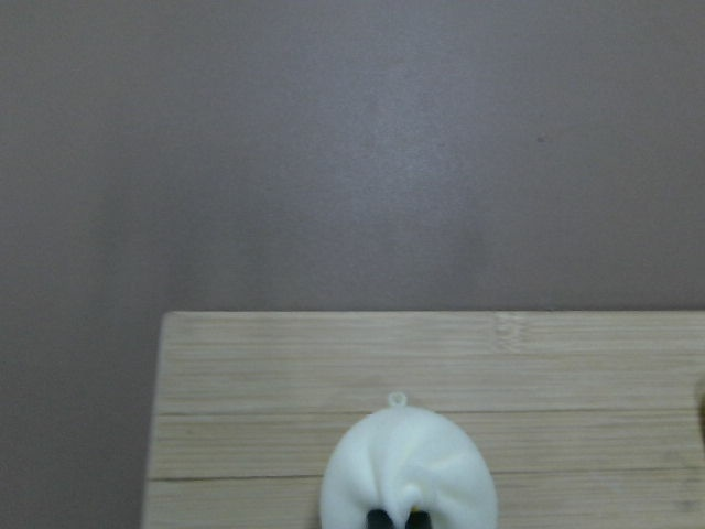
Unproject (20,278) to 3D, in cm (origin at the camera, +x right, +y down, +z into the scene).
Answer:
(-14.8, 0.7, 22.6)

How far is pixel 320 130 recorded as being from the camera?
267mm

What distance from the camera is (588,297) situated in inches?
9.63

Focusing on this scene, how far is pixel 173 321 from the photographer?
209mm

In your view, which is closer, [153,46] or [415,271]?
[415,271]

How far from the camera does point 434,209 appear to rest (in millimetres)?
255

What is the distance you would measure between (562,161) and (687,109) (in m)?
0.090

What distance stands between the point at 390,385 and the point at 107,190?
0.163 metres

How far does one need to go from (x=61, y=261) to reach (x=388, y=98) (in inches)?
7.17

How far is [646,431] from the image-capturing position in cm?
20.6

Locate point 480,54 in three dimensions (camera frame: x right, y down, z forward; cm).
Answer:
(7.4, -12.1, 29.5)

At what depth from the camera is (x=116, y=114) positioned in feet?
0.858

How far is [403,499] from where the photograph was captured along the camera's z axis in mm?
147

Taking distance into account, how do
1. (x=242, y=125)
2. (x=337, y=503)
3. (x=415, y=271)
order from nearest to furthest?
1. (x=337, y=503)
2. (x=415, y=271)
3. (x=242, y=125)

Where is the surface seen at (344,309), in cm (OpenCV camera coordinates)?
(-0.4, 2.1, 23.3)

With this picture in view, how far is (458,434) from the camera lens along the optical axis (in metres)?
0.167

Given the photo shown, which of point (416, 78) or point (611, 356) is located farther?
point (416, 78)

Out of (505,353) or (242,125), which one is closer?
(505,353)

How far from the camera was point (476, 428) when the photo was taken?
20.1 centimetres

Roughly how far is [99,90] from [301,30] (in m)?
0.114

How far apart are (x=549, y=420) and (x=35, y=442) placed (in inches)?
8.09

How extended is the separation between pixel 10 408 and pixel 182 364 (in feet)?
0.243

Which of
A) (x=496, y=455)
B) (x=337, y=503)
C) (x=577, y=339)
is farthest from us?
(x=577, y=339)
